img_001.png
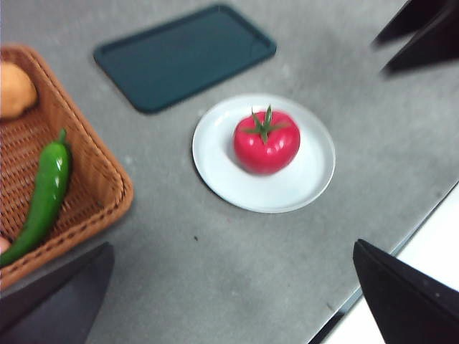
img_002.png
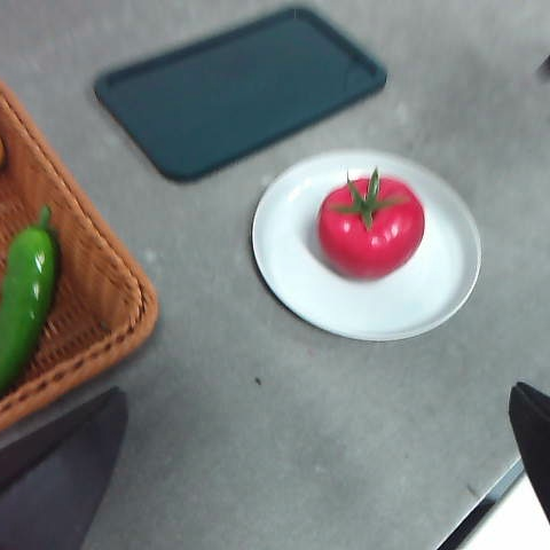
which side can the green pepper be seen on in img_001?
Left.
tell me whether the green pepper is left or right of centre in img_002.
Left.
